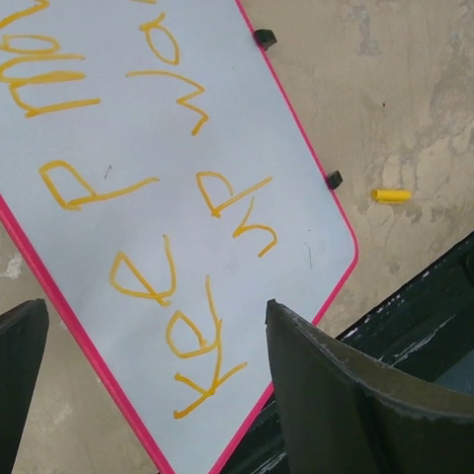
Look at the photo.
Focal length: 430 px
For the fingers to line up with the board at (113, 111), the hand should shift 0.030 m to the left.
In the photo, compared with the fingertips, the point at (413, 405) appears lower.
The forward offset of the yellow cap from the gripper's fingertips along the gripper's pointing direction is 0.257 m.
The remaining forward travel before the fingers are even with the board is 0.152 m.
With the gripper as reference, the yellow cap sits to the right.
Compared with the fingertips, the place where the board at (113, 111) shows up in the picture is higher.
